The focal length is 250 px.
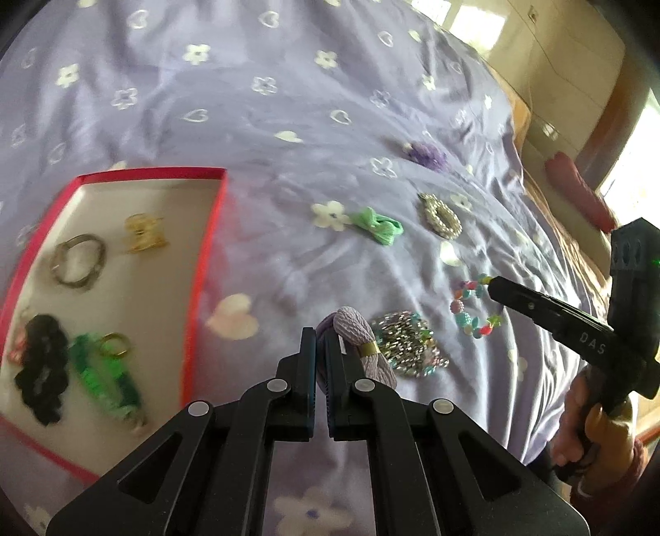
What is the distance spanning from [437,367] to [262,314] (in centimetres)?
14.7

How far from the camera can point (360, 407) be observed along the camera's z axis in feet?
0.235

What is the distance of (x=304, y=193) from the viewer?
269mm

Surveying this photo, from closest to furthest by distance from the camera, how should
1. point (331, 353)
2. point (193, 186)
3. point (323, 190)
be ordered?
point (331, 353) < point (193, 186) < point (323, 190)

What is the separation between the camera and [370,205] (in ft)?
0.921

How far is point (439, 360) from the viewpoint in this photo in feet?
0.614

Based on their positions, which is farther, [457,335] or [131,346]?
[457,335]

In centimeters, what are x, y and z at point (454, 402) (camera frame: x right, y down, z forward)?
(10.8, 10.4, 16.2)

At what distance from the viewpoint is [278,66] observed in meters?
0.348

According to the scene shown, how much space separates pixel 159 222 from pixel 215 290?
100mm

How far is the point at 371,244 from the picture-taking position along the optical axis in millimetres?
248

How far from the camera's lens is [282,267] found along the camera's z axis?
0.698ft

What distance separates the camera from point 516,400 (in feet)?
0.552

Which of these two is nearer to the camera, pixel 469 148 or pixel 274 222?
pixel 274 222

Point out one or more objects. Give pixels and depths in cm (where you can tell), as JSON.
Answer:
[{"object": "tray", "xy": [208, 247], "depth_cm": 19.1}, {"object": "lilac bow hair tie", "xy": [363, 351]}, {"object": "grey bangle", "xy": [78, 259]}, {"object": "gold clip", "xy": [142, 232], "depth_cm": 17.6}, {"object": "black scrunchie", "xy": [43, 366]}]

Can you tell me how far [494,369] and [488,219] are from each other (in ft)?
0.871

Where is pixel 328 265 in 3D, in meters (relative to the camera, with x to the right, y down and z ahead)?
(0.010, -0.005, 0.224)

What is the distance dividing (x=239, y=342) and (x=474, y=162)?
2.260 feet
